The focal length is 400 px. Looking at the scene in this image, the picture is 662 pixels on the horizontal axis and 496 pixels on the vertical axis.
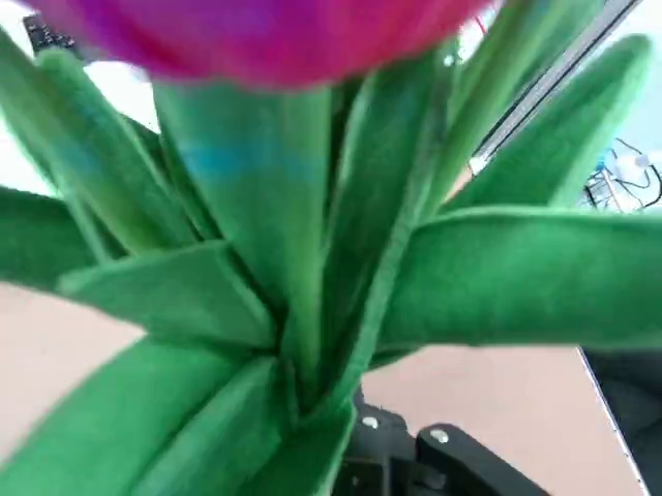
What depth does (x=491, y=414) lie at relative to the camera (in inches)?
26.76

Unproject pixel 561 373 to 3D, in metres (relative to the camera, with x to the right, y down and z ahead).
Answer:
(0.410, 0.220, 0.718)

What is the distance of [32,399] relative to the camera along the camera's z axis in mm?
602

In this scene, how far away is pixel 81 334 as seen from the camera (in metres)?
0.639

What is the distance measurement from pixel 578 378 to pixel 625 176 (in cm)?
146.0

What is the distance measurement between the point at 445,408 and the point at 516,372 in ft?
0.492

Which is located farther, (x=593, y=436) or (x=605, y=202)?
(x=605, y=202)

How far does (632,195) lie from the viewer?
1733 mm

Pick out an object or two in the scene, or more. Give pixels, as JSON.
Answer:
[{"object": "red tulip", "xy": [309, 259]}]

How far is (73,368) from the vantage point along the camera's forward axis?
2.043 ft

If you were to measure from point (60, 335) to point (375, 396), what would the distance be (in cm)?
52.0

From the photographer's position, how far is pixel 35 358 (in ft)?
2.034

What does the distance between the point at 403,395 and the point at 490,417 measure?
0.510 feet

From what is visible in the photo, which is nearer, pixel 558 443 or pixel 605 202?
pixel 558 443

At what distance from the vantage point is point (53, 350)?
0.626 m

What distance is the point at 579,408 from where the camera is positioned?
70.1 centimetres

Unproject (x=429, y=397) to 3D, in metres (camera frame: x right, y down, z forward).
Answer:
(0.162, 0.247, 0.677)
